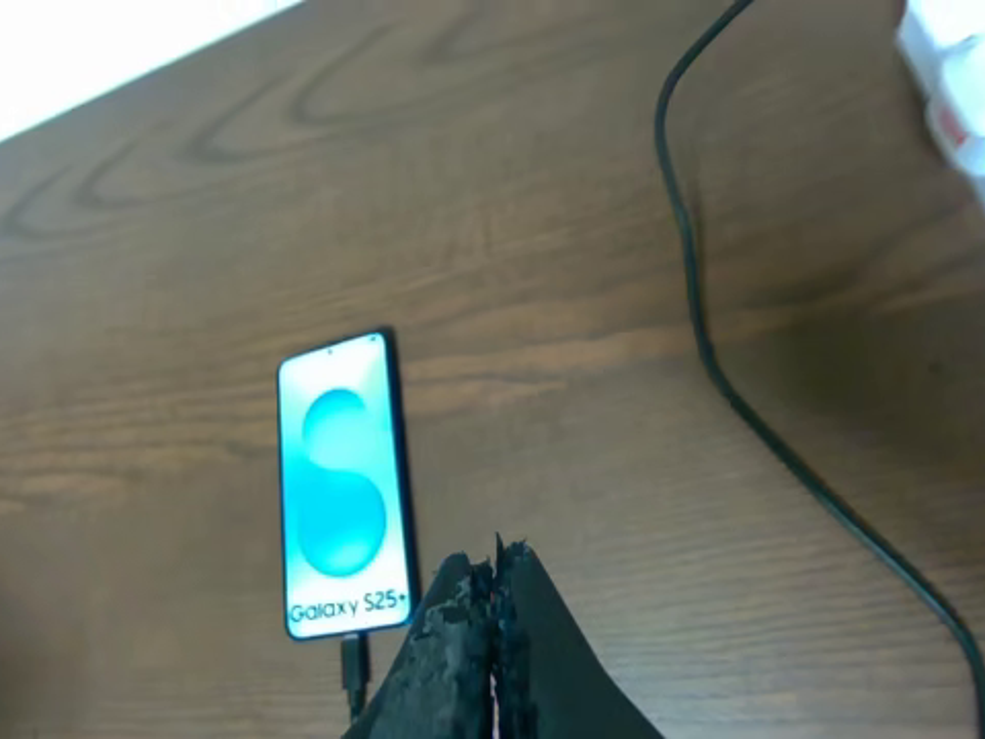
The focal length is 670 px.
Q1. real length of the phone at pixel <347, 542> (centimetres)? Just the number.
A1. 15.7

